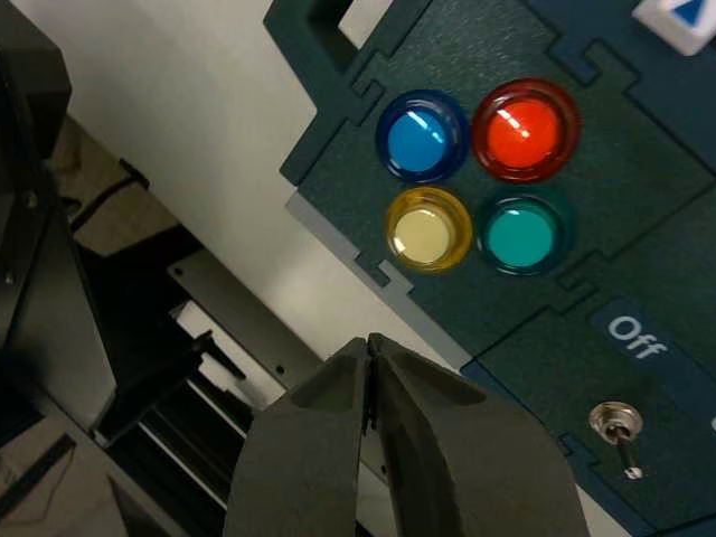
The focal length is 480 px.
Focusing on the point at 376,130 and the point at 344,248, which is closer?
the point at 376,130

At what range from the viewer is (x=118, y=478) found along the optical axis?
318 millimetres

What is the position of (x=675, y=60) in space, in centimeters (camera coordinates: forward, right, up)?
(13.6, 8.9, 5.9)

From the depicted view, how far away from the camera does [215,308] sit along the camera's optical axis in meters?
0.488

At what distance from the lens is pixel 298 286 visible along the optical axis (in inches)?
12.85

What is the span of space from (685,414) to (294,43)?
195 mm

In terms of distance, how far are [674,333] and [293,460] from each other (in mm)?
149

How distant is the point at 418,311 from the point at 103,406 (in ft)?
0.686

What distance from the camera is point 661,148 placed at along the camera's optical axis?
5.71 inches

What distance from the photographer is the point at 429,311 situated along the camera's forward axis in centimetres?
19.6

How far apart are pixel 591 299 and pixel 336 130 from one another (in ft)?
0.363

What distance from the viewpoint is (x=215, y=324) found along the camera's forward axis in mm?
484

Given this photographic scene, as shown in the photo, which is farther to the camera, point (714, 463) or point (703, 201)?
point (714, 463)

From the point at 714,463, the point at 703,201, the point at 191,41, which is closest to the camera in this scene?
the point at 703,201

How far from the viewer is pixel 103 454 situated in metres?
0.312

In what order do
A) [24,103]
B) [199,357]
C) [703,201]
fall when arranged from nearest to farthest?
[703,201], [24,103], [199,357]

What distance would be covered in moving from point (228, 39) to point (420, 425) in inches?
10.65

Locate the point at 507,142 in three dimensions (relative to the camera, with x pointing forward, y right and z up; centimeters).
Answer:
(15.4, 4.8, 4.0)

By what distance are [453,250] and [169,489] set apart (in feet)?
0.903

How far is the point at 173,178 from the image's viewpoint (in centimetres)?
33.5

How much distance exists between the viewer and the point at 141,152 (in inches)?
13.34

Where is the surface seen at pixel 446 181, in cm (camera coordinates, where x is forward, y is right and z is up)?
(17.3, 3.2, 3.1)

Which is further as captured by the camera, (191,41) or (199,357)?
(199,357)
